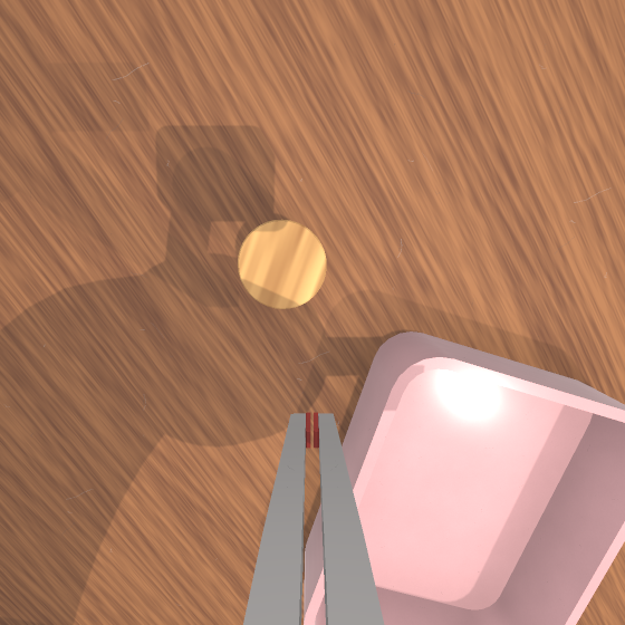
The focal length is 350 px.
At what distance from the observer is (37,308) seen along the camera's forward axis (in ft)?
0.653

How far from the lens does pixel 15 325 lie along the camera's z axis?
0.201 m

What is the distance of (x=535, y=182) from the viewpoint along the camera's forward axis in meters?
0.187

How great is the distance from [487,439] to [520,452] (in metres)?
0.024

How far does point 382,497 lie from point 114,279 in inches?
8.28

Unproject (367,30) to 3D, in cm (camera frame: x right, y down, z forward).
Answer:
(2.7, -13.9, 17.2)

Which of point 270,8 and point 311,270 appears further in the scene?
point 270,8

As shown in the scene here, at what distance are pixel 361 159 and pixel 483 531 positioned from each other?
247mm

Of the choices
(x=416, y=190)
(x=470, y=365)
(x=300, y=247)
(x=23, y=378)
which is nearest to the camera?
(x=300, y=247)

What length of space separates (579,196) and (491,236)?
0.050 meters

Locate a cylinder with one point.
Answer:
(281, 263)

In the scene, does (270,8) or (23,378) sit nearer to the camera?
(270,8)

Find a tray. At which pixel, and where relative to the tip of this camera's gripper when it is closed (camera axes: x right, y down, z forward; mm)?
(479, 488), offset (107, 69, 82)

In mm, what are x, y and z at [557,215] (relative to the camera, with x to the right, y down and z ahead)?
(135, -53, 191)

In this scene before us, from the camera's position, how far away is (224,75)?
17.5cm

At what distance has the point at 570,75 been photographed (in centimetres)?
17.7

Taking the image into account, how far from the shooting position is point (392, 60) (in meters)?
0.175

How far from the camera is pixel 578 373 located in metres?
0.210

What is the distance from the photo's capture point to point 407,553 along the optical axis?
23.2 cm
